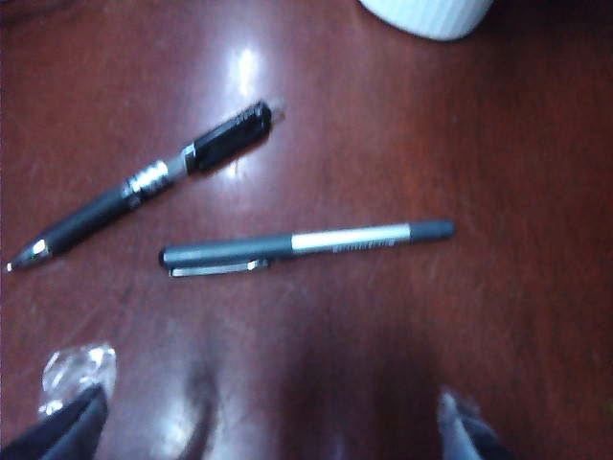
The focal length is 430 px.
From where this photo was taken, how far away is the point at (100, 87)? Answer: 238 mm
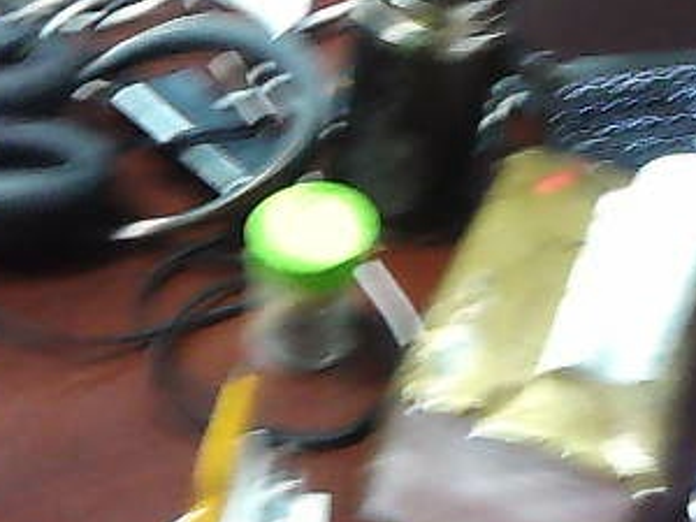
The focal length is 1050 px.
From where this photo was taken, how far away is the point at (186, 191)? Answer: 596 mm
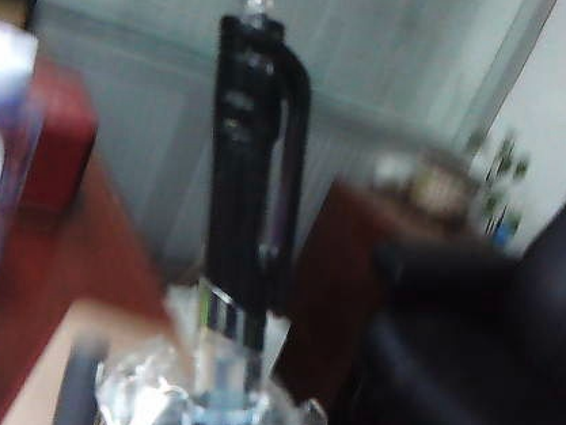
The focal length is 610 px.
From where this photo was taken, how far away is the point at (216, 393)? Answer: 91 mm
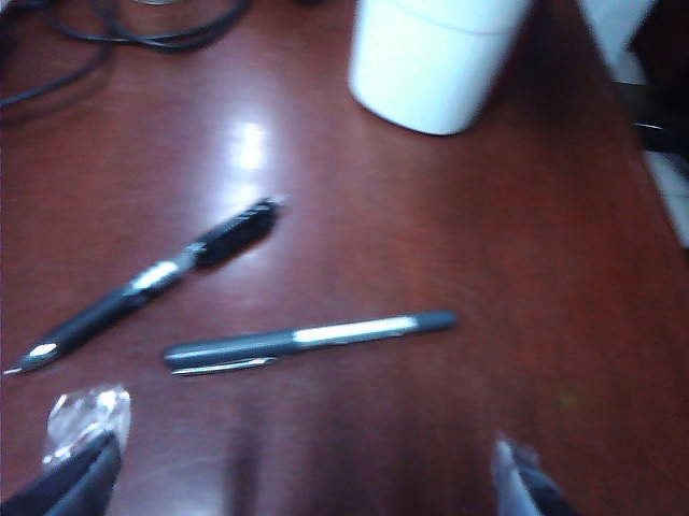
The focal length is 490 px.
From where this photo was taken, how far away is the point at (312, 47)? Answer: 344 mm
